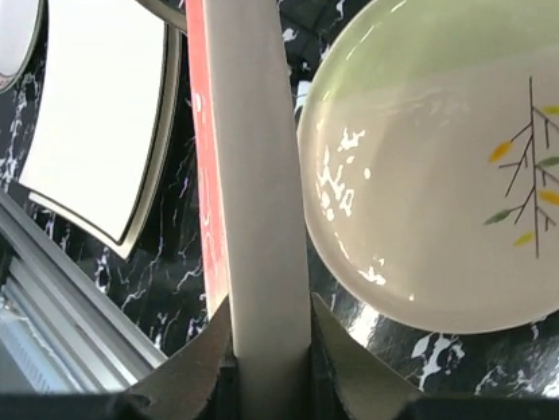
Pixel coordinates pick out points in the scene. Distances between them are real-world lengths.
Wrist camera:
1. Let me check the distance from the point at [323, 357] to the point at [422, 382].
~24.3 centimetres
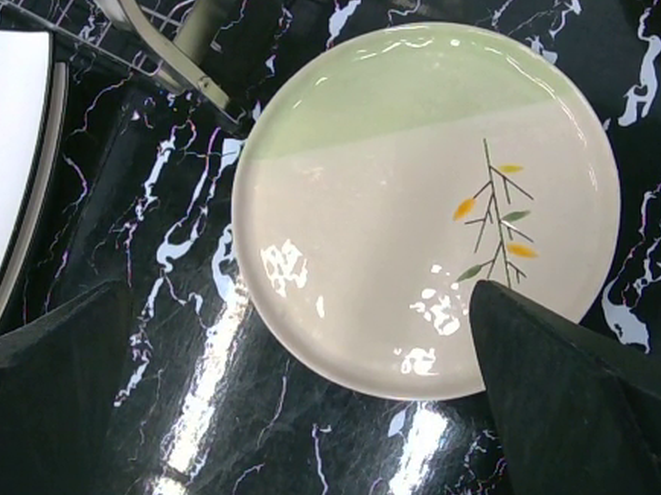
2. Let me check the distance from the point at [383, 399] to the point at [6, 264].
~25.6 centimetres
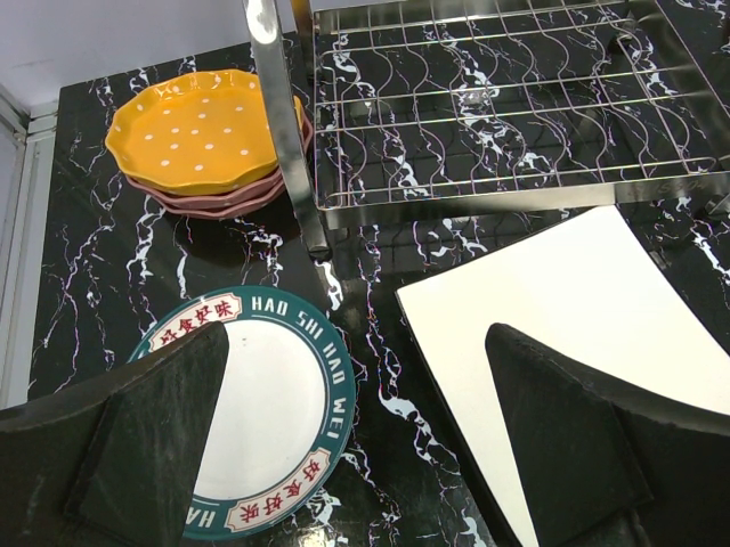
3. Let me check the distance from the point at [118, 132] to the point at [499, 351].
~46.0 centimetres
